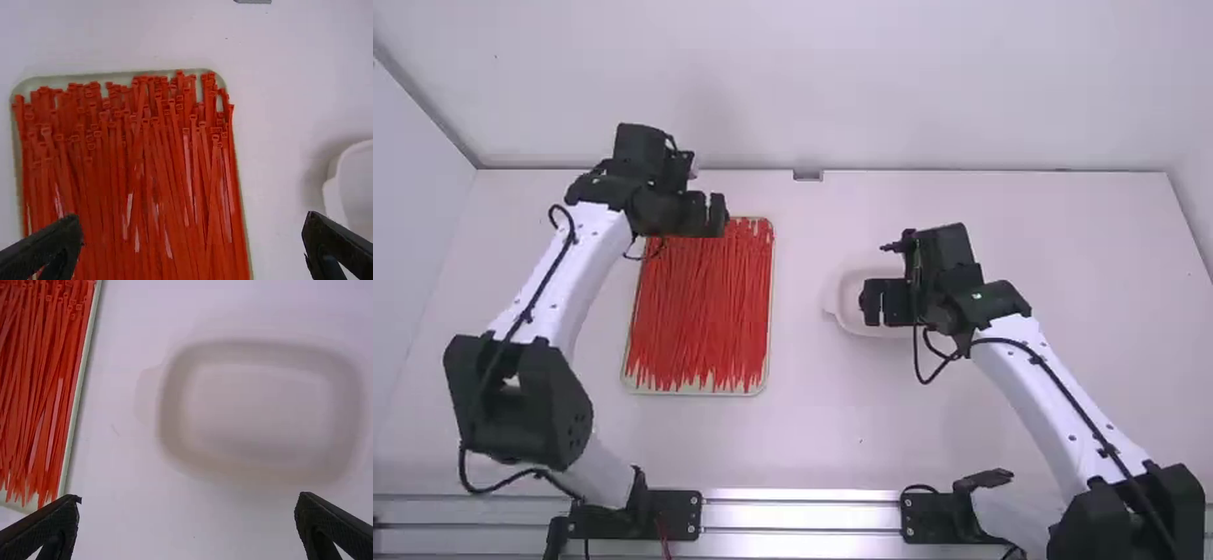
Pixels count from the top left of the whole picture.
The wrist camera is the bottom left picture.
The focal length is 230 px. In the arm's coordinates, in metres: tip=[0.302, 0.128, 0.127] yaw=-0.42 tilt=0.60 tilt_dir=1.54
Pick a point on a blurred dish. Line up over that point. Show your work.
Blurred dish: pixel (260, 410)
Spot straight below the gripper: (226, 468)
Offset right in the picture ~ 0.038 m
Offset up in the picture ~ 0.061 m
Picture right, in the arm's axes = (cos(yaw), sin(yaw)) = (cos(-0.42), sin(-0.42)) = (0.913, -0.408)
Picture up, in the arm's axes = (-sin(yaw), cos(yaw)) = (0.408, 0.913)
Move = offset right * picture right + offset up * picture up = 0.038 * (0.913, -0.408) + 0.061 * (0.408, 0.913) = (0.060, 0.040) m
New position = tip + move = (0.302, 0.128) + (0.060, 0.040) = (0.362, 0.168) m
Length of the move = sqrt(0.060**2 + 0.040**2) = 0.072 m
Already lined up (within 0.02 m)? 0.072 >= 0.02, so no
